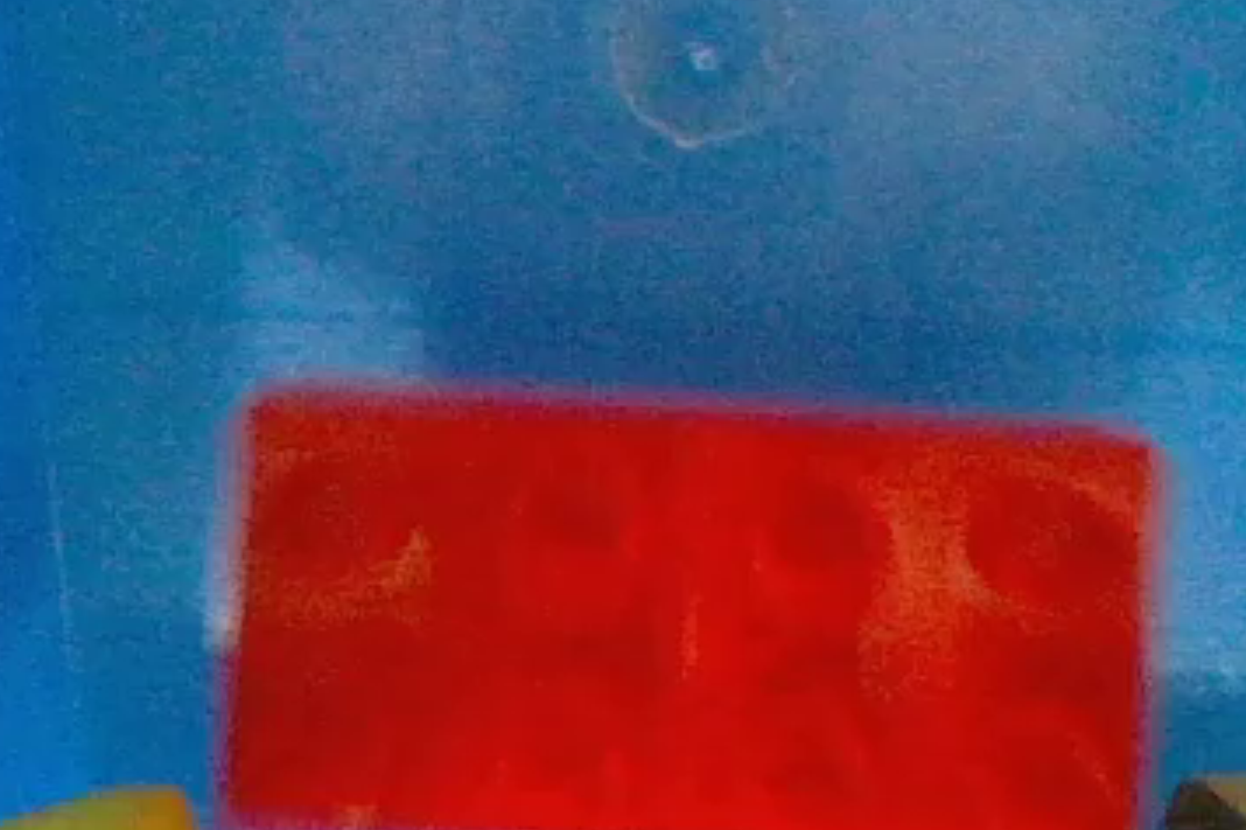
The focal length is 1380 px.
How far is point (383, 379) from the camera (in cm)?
13.1
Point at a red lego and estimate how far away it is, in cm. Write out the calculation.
Location: (579, 649)
Opposite edges: (242, 628), (1144, 678)
Size in the image = √((1144 - 242)² + (678 - 628)²) = 903 px
Actual size ≈ 6.6 cm
Distance from the camera = focal length · actual size / size in the image = 1380 · 6.6 / 903 = 10.1 cm
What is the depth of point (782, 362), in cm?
12.9
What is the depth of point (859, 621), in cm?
10.0
